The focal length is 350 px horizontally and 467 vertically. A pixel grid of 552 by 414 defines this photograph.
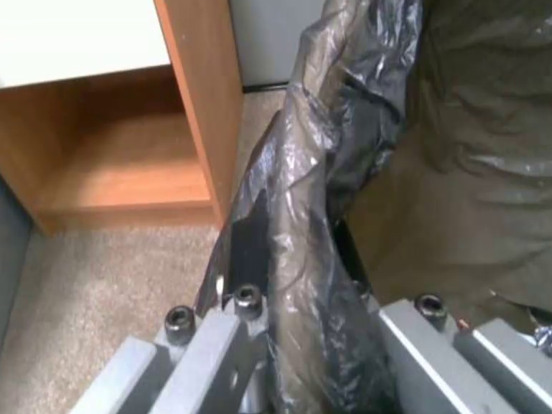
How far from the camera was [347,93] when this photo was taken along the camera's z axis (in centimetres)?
13.2

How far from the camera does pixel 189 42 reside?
0.50m

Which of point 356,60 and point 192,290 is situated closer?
point 356,60

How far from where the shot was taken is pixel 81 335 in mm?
609

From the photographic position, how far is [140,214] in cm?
68.5

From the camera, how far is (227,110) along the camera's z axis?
2.280ft

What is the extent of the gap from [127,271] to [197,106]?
0.31 meters

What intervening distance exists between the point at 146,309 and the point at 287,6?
0.52m

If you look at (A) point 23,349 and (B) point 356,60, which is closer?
(B) point 356,60

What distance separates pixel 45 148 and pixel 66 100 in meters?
0.11

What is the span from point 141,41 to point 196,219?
0.30 metres

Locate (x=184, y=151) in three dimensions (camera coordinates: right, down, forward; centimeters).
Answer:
(-18.9, -8.7, 71.5)

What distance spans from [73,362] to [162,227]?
0.24 meters

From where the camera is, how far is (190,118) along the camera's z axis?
0.52 metres

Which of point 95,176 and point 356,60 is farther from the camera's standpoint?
point 95,176

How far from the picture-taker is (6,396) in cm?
56.2

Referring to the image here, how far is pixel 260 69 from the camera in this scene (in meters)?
0.82

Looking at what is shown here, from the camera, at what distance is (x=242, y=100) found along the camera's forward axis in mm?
835

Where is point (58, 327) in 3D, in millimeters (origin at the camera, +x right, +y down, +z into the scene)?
(-403, 168, 621)

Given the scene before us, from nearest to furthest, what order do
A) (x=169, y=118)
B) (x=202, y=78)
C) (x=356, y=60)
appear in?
(x=356, y=60) < (x=202, y=78) < (x=169, y=118)

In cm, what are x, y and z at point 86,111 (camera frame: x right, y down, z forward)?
(-45.9, -17.4, 81.3)

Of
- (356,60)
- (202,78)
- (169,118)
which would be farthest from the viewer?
(169,118)

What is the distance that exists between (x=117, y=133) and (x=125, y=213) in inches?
6.58
